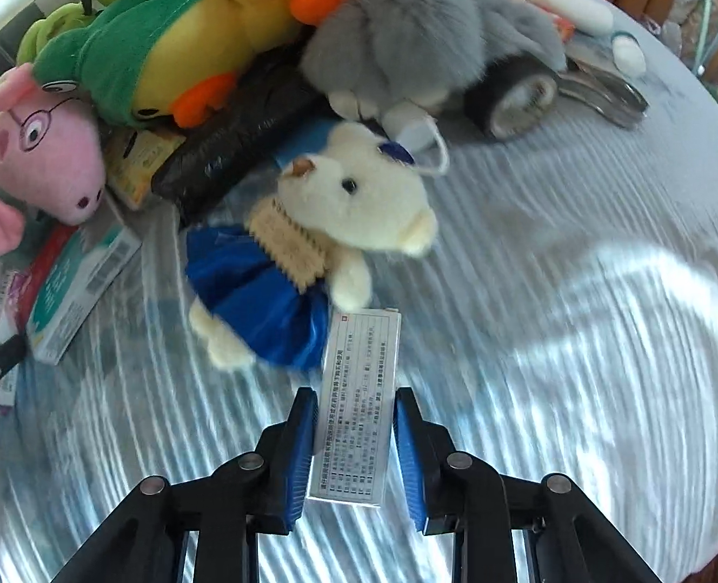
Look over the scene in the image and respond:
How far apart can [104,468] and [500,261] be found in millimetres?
275

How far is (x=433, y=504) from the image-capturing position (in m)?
0.062

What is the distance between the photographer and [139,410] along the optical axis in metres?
0.159

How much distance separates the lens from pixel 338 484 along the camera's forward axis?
10.4 cm

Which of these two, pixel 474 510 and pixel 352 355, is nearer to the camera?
pixel 474 510

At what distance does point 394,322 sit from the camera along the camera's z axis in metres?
0.129

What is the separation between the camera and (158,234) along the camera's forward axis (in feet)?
0.657

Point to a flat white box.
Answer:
(359,407)

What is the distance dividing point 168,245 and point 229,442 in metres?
0.134

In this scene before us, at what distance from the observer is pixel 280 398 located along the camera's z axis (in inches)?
6.37

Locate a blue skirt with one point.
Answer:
(266,300)

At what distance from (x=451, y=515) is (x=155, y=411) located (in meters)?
0.175

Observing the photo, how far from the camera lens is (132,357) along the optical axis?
170 millimetres

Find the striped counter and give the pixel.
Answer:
(605, 320)

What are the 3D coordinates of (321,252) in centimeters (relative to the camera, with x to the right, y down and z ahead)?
(-1.6, -1.7, 14.1)

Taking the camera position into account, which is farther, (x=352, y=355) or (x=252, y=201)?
(x=252, y=201)

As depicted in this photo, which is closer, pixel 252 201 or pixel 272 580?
pixel 272 580

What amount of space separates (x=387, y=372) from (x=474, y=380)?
55 millimetres

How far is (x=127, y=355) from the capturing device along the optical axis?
0.171 m

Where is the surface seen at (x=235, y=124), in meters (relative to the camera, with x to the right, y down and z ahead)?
(-0.073, -0.100, 0.168)
